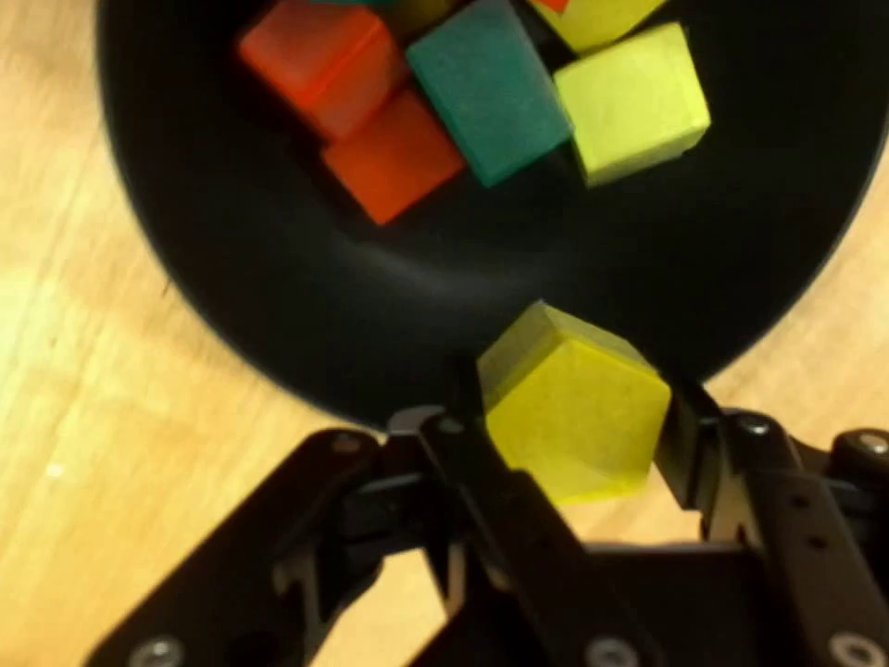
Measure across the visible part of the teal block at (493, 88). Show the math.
Real size ≈ 2.9 cm
Edges: (440, 119), (541, 61)
Apparent size = √((541 − 440)² + (119 − 61)²) = 116 px
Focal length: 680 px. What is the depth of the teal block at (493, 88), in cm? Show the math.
Distance = focal length × real size / apparent size = 680 × 2.9 / 116 = 17.0 cm
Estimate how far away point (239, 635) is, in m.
0.079
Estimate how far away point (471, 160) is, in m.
0.181
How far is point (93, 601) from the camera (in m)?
0.285
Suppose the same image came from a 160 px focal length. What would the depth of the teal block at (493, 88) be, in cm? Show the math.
Distance = focal length × real size / apparent size = 160 × 2.9 / 116 = 4.0 cm
